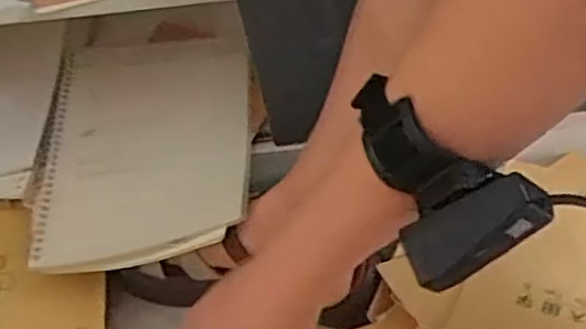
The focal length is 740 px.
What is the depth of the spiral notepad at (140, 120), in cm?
73.2
